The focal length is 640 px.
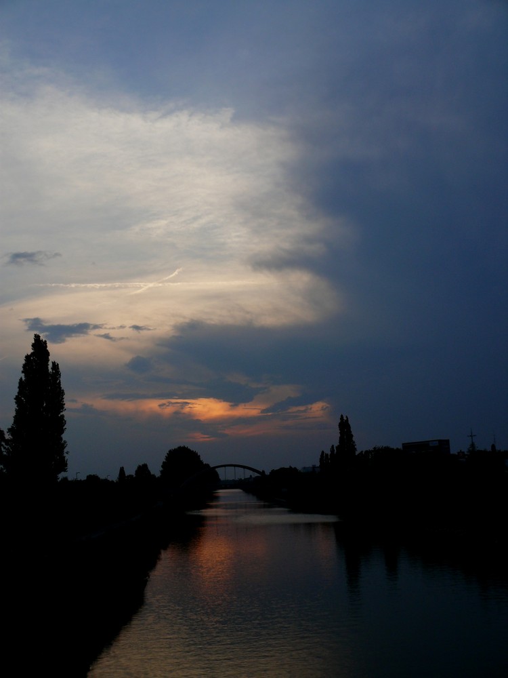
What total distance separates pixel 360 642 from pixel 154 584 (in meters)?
15.1

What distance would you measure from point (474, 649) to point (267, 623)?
24.3ft

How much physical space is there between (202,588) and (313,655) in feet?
42.7

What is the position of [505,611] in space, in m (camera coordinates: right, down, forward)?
(9.13, 9.89, 23.06)

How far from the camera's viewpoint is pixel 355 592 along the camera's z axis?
91.1ft

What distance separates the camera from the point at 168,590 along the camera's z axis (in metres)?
30.7

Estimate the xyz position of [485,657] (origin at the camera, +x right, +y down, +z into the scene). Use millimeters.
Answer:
(6694, 9203, 18391)

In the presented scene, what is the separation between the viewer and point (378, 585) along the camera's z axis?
2922 cm

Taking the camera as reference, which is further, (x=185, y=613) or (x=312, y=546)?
(x=312, y=546)

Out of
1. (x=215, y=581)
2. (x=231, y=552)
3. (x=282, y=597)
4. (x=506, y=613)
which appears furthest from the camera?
(x=231, y=552)

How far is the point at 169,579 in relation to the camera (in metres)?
34.1

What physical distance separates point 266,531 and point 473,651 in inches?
1612

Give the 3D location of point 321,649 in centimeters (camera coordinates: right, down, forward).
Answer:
(207, 954, 1952)

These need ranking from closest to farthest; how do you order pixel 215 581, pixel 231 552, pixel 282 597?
1. pixel 282 597
2. pixel 215 581
3. pixel 231 552

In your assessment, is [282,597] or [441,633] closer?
[441,633]

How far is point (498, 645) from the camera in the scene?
19.3m

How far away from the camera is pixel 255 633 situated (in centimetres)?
2184

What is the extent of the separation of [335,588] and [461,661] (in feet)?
37.1

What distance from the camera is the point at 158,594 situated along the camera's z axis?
1169 inches

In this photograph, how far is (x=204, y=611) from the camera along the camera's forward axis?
25.7 meters

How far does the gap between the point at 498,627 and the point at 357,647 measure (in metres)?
5.20

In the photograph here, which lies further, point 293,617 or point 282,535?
point 282,535

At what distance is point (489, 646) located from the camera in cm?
1931
